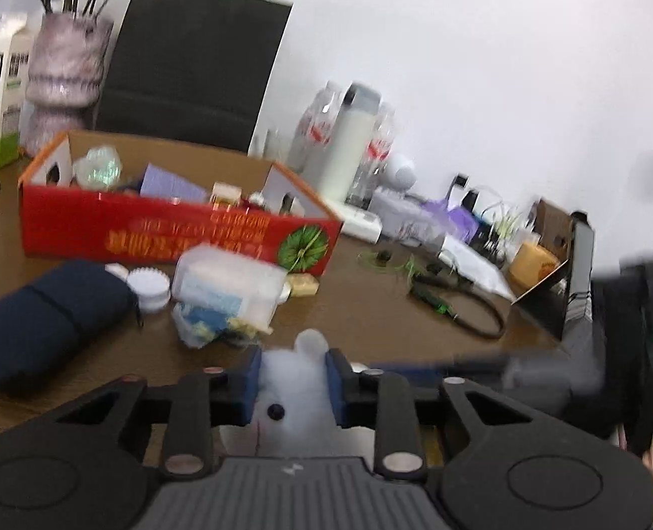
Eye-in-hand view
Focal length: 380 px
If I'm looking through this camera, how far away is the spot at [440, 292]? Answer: 530 mm, roughly.
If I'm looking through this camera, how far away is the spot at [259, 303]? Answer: 294 mm, roughly.
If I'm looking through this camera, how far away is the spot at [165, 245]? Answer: 331 mm, roughly.
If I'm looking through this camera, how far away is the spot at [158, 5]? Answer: 424 mm, roughly.
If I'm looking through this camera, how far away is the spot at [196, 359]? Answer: 256 mm, roughly.
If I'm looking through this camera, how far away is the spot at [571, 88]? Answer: 903 mm, roughly.
